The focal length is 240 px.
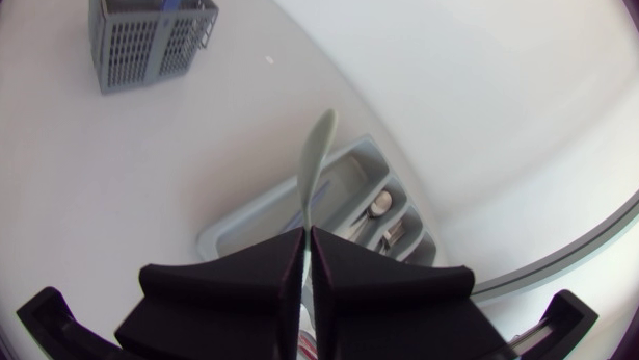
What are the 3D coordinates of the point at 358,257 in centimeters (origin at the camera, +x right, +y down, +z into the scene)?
(1.1, 2.2, 6.4)

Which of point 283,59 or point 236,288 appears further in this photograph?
point 283,59

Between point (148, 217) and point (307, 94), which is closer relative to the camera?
point (148, 217)

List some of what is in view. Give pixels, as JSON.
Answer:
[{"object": "pale green utensil", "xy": [317, 151]}, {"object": "organizer", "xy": [233, 232]}]

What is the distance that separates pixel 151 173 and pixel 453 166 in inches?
28.06

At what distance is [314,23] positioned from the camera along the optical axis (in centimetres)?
62.3

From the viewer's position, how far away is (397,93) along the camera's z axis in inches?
24.18

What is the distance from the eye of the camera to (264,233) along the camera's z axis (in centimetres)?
27.6

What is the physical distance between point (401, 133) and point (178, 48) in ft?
1.994

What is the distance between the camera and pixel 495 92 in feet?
1.540

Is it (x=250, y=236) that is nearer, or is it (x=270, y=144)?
(x=250, y=236)

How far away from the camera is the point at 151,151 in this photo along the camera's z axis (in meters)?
0.219

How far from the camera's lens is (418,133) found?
63.6 cm

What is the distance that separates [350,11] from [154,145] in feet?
2.059

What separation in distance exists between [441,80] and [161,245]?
0.682 meters

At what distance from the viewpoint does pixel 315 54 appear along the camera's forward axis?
60.5cm

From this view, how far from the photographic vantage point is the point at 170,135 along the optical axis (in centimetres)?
24.4

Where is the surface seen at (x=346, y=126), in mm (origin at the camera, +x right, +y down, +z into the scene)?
(61, -120, 521)
